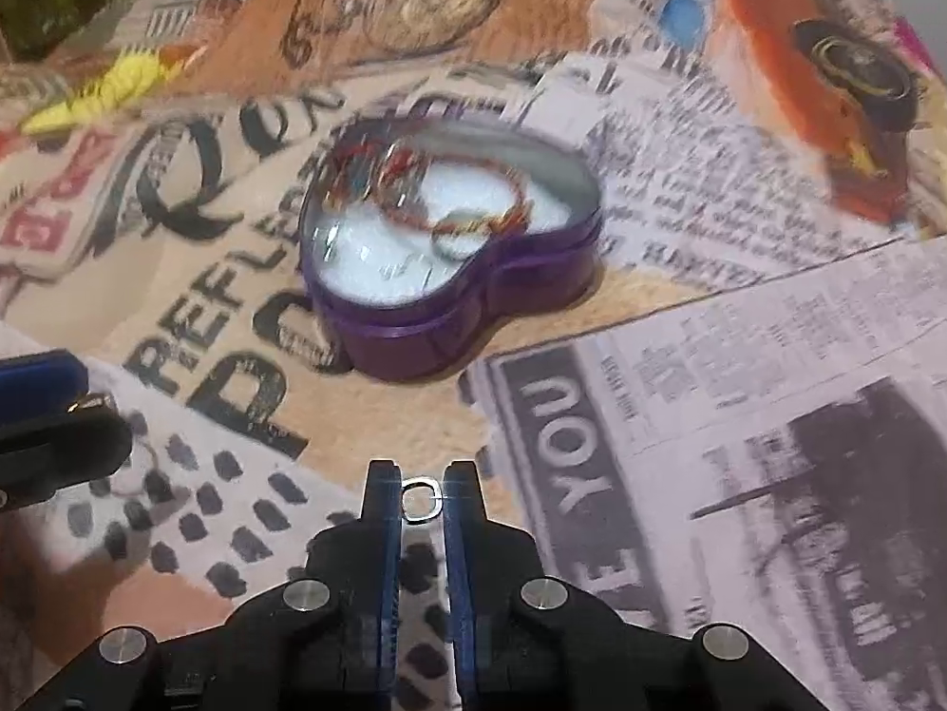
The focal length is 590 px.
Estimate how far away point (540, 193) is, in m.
0.189
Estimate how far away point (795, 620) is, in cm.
11.3
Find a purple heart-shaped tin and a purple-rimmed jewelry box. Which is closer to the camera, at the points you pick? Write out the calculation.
Purple heart-shaped tin: pixel (474, 173), depth ~ 20.3 cm
Purple-rimmed jewelry box: pixel (521, 272), depth ~ 17.6 cm
Comparison: 17.6 < 20.3
Closer: purple-rimmed jewelry box
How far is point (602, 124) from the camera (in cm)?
24.4
